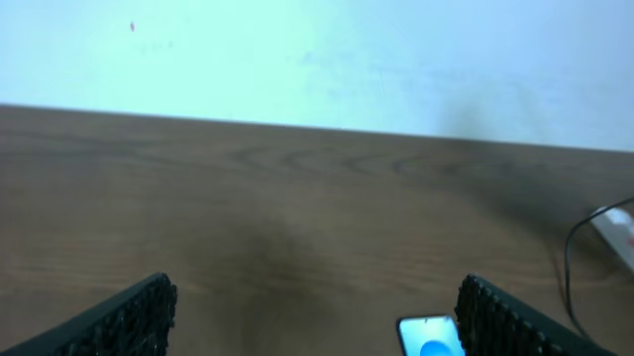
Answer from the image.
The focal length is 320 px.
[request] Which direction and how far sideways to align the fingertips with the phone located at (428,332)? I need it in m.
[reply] 0.133 m right
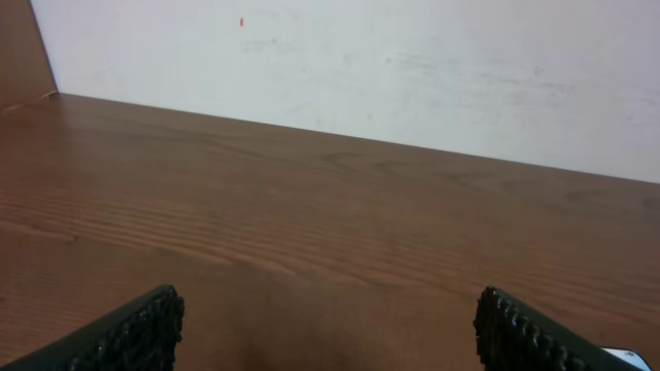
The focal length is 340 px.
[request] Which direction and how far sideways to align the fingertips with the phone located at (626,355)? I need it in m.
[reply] 0.250 m right
